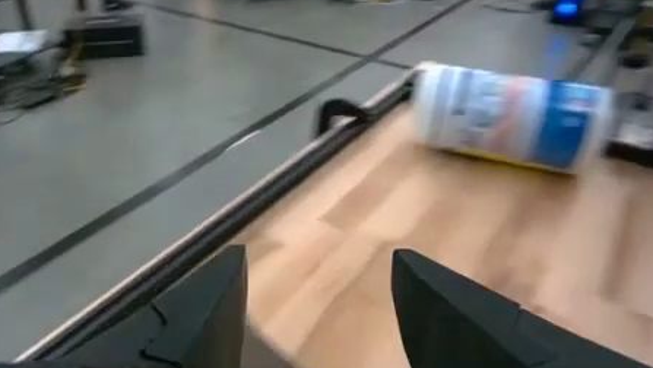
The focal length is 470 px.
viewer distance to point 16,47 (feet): 8.6
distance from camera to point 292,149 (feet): 7.3
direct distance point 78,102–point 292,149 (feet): 4.2
